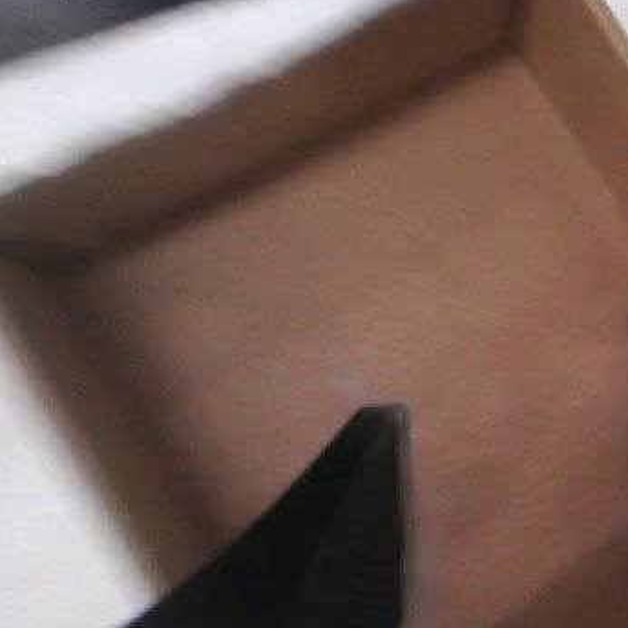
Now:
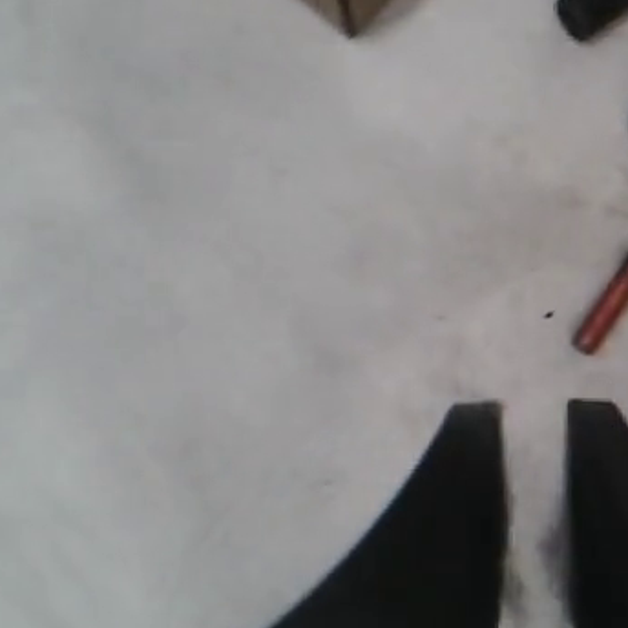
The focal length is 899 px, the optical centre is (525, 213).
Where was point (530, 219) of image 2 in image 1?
out of view
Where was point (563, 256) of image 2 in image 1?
out of view
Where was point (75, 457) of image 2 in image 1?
out of view
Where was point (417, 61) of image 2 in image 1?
out of view
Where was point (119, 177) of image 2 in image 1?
out of view
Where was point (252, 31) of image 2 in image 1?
out of view
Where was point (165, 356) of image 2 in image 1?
out of view
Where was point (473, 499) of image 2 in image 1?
on the gripper
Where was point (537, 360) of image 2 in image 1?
out of view
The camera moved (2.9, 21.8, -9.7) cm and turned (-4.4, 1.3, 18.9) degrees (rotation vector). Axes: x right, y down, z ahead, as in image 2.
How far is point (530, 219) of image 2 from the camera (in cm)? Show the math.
Same point in image 1: out of view, so can't triangulate
Depth by eye: about 30.3 cm
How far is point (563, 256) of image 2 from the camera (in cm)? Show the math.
Same point in image 1: out of view, so can't triangulate
Depth by eye: about 30.1 cm
